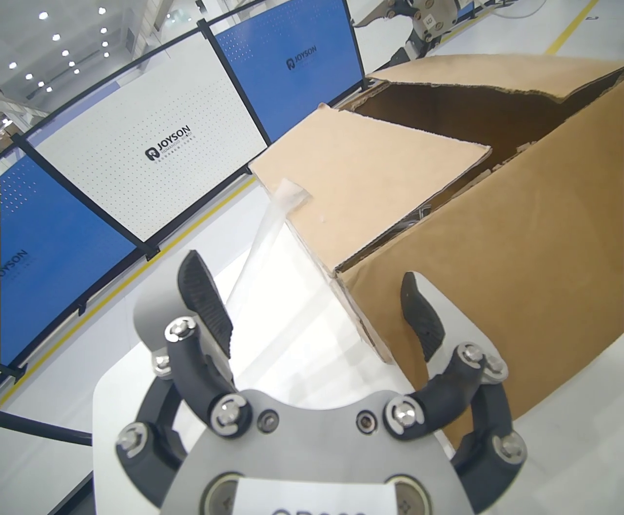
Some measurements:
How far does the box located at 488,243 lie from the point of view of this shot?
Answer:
The depth is 13.5 cm.
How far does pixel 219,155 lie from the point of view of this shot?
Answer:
The depth is 209.1 cm.
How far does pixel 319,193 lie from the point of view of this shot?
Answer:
The depth is 18.7 cm.
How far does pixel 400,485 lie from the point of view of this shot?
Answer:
The depth is 4.8 cm.
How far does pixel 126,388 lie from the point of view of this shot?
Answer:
The depth is 34.7 cm.
